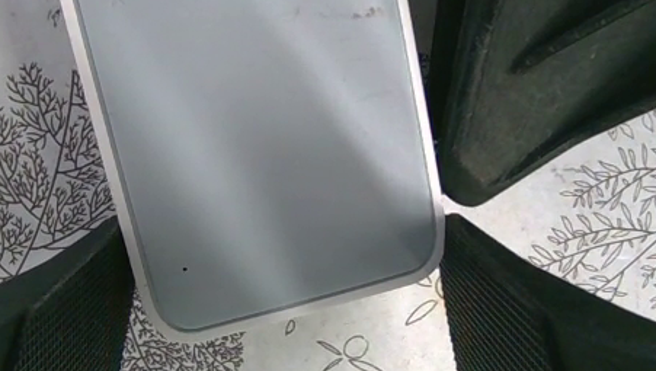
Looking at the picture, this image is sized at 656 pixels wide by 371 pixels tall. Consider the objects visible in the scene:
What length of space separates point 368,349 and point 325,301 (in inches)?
1.70

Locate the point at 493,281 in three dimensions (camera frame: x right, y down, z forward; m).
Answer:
(0.029, 0.016, 0.111)

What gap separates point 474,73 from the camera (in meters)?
0.13

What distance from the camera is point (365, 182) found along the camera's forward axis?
133 millimetres

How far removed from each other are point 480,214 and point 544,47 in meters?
0.06

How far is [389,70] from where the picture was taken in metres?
0.13

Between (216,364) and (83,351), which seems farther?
(216,364)

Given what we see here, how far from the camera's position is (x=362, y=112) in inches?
5.11

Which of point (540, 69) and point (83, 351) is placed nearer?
point (83, 351)

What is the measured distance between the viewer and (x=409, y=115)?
0.429ft

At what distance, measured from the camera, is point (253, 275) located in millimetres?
133

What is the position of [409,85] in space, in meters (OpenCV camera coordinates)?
(0.017, -0.021, 0.129)

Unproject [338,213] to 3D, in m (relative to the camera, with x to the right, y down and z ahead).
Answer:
(0.002, 0.006, 0.133)

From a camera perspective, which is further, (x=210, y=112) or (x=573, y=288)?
(x=210, y=112)

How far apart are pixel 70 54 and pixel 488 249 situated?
10.2cm

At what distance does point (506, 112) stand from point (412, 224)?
31 mm

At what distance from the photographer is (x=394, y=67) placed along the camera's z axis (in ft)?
0.42

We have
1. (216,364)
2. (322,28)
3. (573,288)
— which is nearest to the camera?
(573,288)

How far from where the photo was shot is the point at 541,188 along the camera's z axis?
180 millimetres

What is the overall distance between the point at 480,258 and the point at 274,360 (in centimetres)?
7.2

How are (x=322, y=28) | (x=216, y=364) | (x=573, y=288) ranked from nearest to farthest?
(x=573, y=288), (x=322, y=28), (x=216, y=364)

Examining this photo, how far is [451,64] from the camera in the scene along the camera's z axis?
0.14 metres

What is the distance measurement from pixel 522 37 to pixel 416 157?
32 mm
